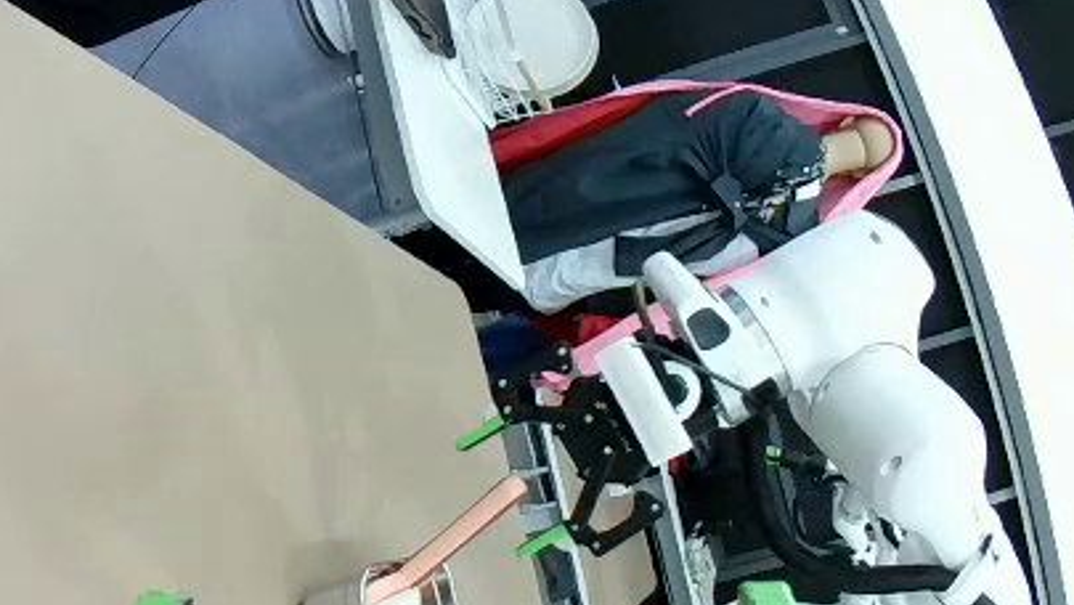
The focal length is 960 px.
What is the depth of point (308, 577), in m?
0.659
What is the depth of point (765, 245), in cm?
204.7
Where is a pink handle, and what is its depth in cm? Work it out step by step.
Position in the image: (513, 489)
Edges: (368, 604), (524, 481)
Span in pixels = √((524 − 368)² + (604 − 481)²) = 199 px
True span ≈ 13.6 cm
Distance = focal length × true span / span in pixels = 960 × 13.6 / 199 = 65.6 cm
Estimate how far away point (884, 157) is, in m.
1.974
